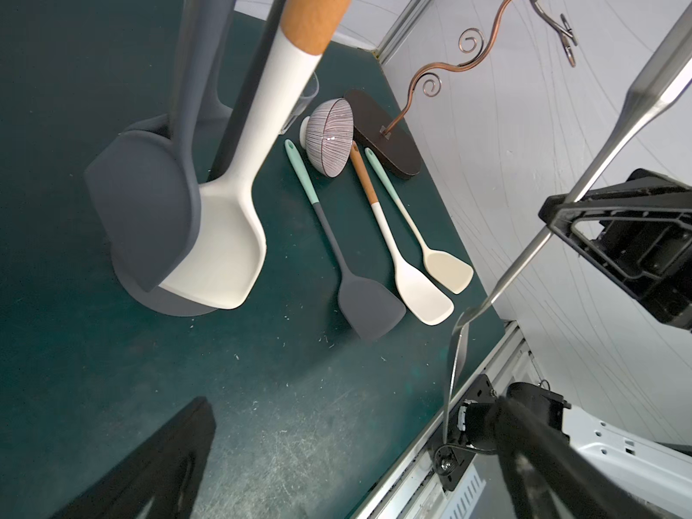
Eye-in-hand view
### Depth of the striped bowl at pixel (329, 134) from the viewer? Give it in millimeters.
428 mm

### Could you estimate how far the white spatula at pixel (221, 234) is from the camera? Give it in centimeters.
21.1 cm

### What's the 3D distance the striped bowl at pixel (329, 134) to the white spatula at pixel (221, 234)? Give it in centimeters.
27.6 cm

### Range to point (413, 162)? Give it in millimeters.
615 mm

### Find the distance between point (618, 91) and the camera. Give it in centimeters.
45.3 cm

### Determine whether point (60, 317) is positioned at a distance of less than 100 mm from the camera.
no

